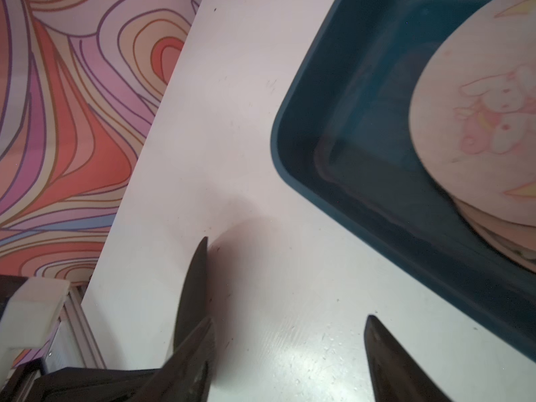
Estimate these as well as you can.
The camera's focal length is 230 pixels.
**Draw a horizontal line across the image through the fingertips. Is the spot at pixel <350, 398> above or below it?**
Below.

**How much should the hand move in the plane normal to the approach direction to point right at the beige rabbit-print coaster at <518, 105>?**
156 mm to the right / 73 mm up.

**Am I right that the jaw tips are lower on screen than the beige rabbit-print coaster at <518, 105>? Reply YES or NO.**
YES.

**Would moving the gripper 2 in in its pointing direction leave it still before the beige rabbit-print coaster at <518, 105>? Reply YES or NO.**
YES.

